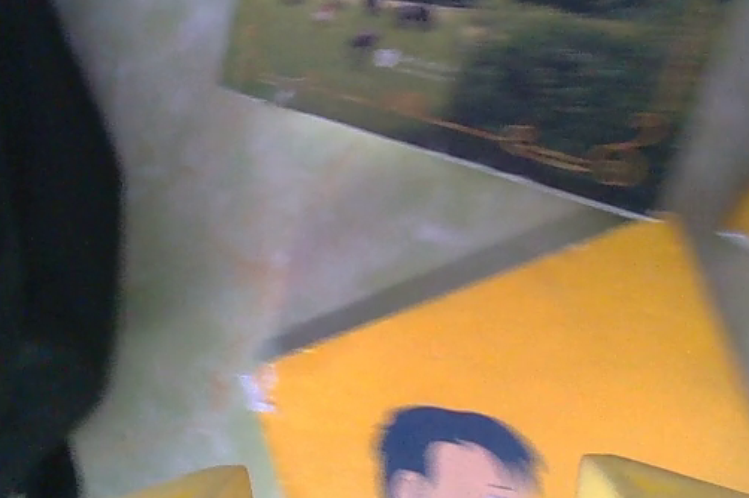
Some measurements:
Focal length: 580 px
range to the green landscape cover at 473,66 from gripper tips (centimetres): 10.3
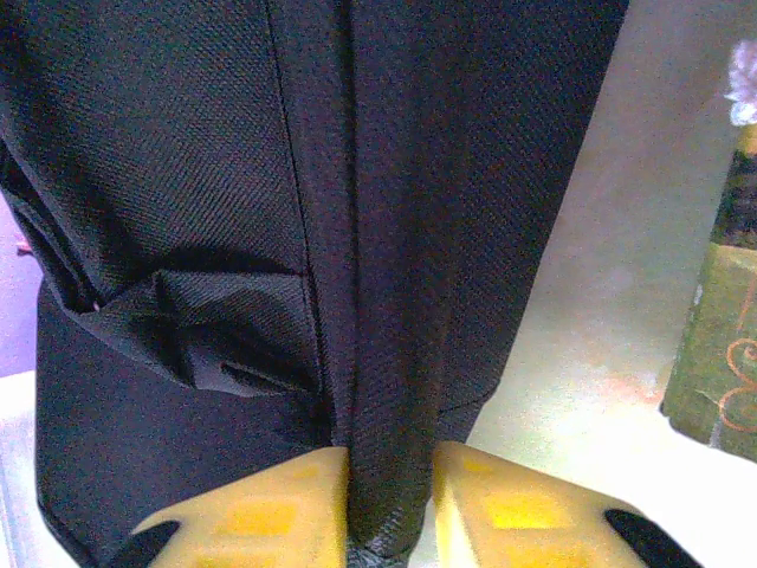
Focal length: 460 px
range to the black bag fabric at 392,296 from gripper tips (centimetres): 3.6
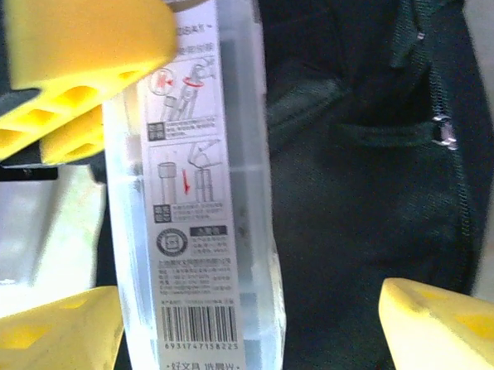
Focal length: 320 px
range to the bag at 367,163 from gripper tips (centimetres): 9.2
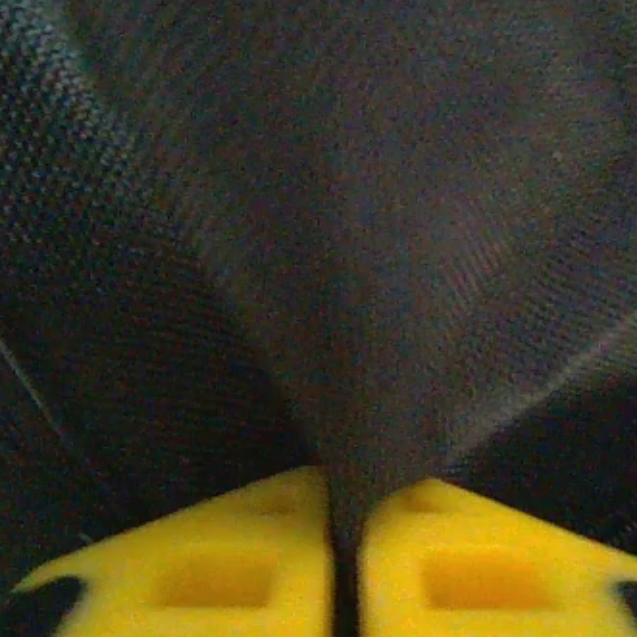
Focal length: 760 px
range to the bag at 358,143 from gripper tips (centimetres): 4.1
